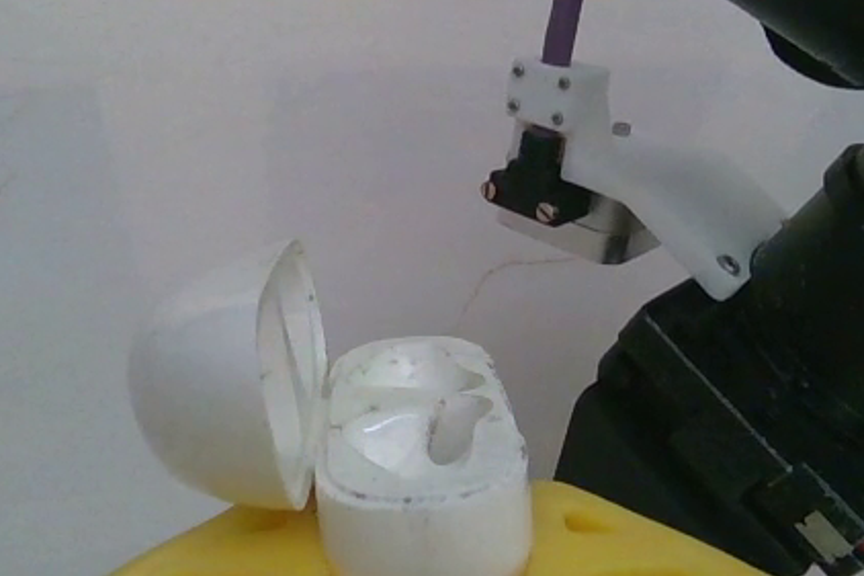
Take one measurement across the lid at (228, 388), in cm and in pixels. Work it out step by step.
Real size: about 2.2 cm
Edge pixels: (228, 265), (228, 499)
Size in pixels = 499 - 265 = 234 px
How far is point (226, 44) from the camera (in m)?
0.433
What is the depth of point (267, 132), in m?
0.385
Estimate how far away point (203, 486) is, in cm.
7.3
